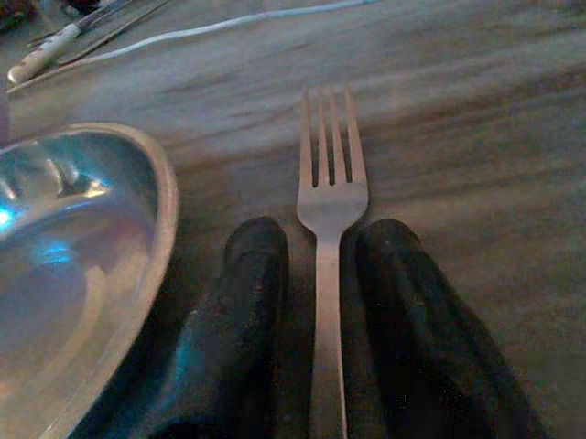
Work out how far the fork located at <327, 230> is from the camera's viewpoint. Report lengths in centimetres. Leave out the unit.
11.2
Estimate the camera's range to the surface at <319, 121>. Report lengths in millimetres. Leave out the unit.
141
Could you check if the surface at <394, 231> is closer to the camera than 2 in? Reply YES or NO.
NO
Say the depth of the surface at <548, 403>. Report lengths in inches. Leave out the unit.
2.6
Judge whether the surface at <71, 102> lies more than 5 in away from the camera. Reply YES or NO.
YES
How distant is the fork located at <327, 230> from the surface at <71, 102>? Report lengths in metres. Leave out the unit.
0.188
